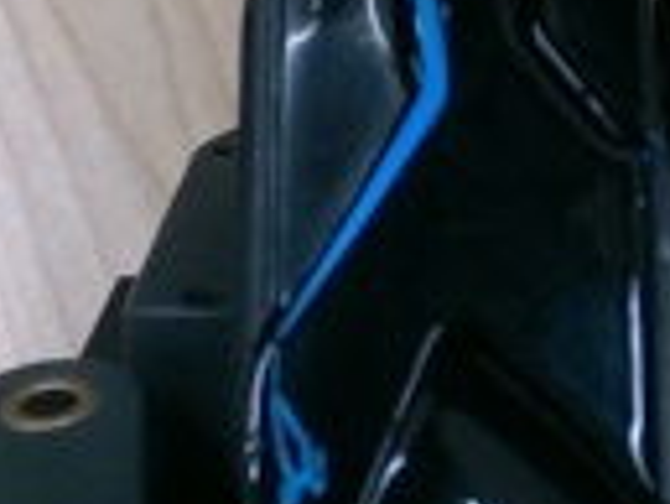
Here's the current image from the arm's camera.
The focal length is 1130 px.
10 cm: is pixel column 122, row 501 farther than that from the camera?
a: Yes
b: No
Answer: b
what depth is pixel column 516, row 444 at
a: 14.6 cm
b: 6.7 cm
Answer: b
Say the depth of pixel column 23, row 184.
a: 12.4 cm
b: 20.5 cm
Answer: a
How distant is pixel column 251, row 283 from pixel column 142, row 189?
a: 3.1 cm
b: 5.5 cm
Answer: b
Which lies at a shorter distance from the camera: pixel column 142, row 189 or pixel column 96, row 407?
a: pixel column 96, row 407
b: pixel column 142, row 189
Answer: a
